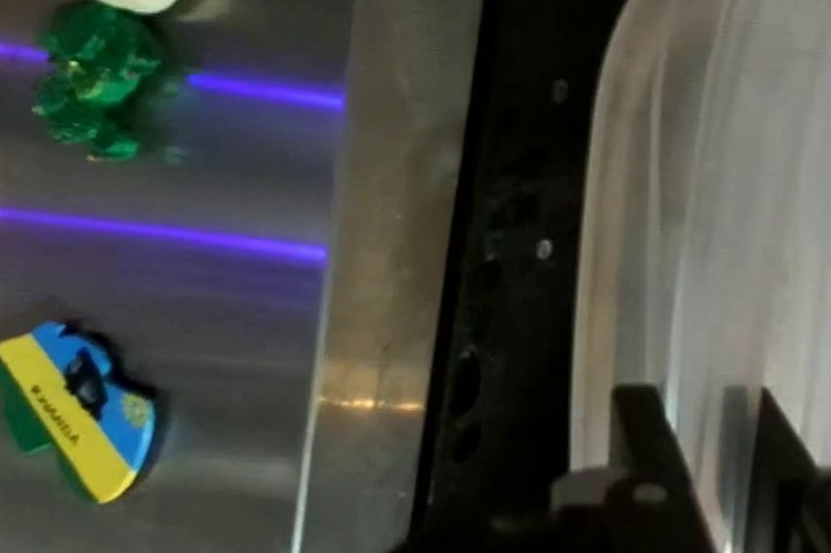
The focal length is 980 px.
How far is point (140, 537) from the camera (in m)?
0.33
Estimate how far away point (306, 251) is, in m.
0.28
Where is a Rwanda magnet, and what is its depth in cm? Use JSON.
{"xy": [77, 411], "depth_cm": 31.8}
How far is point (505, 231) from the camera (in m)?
0.37
